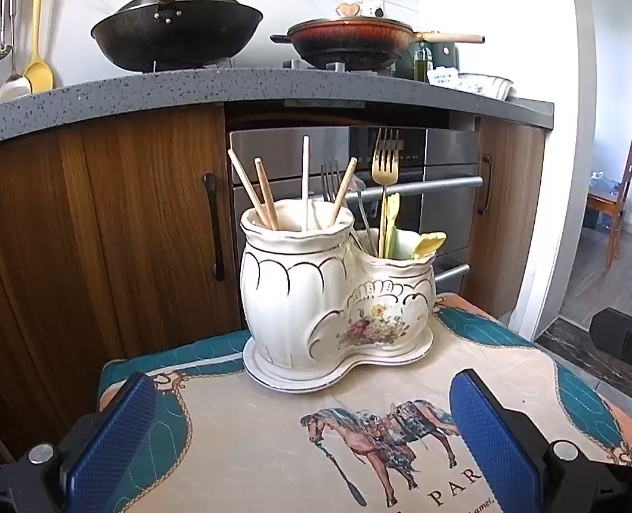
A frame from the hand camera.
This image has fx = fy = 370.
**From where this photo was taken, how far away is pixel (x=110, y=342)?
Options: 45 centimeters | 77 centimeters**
45 centimeters

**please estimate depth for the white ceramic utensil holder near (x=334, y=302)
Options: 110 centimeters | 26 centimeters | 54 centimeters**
26 centimeters

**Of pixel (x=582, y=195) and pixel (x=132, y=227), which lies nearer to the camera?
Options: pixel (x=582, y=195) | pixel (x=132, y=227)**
pixel (x=132, y=227)

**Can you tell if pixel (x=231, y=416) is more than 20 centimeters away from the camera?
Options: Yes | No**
Yes

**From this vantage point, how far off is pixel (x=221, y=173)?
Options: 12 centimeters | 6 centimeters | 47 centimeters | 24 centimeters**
47 centimeters

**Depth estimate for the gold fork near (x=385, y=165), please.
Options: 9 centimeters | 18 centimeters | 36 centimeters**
36 centimeters

